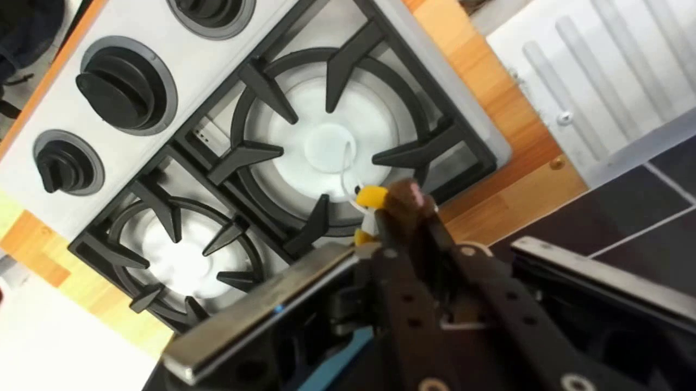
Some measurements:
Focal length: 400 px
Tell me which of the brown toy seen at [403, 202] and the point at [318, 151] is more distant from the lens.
point at [318, 151]

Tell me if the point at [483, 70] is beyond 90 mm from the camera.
yes

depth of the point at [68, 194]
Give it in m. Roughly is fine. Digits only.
0.28

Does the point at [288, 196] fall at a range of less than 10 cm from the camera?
no

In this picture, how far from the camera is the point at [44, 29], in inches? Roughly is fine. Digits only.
27

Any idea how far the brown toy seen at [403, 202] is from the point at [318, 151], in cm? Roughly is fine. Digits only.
8

